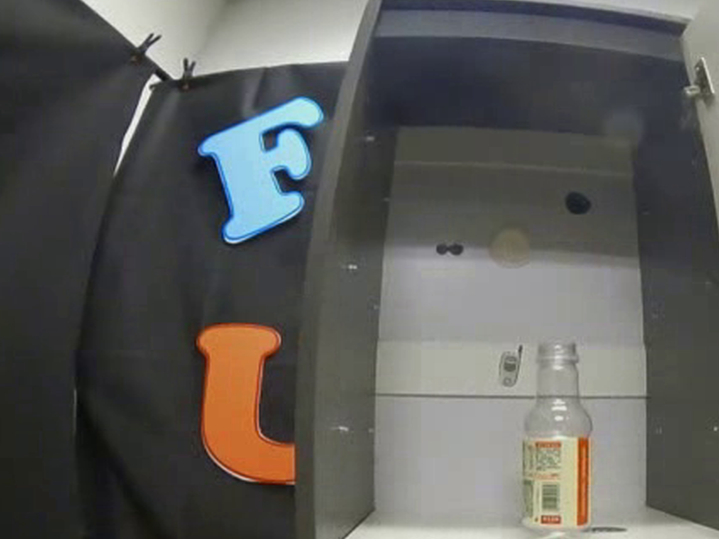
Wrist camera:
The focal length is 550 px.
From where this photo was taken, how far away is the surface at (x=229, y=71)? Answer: 46.4 inches
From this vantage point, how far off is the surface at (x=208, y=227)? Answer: 39.1 inches
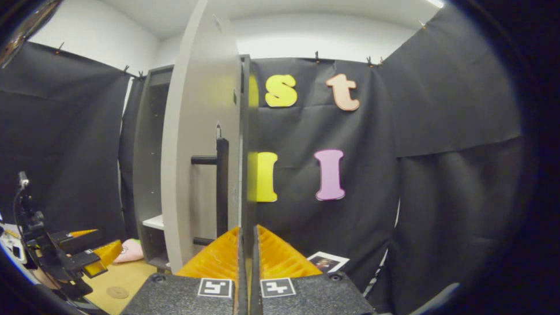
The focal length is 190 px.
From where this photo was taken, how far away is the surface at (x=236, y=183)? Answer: 19.7 inches
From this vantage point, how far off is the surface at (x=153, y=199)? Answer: 19.3 inches
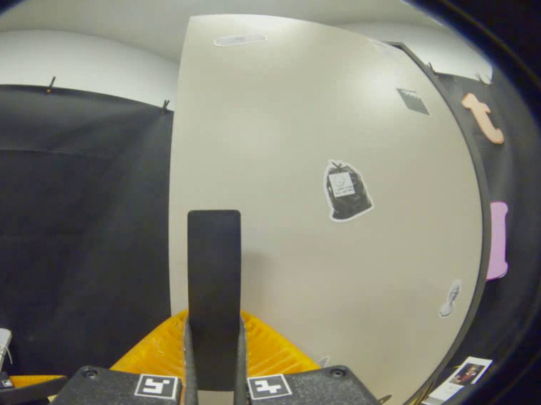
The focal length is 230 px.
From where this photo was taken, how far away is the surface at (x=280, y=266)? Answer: 8.3 inches
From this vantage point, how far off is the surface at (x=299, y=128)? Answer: 8.9 inches
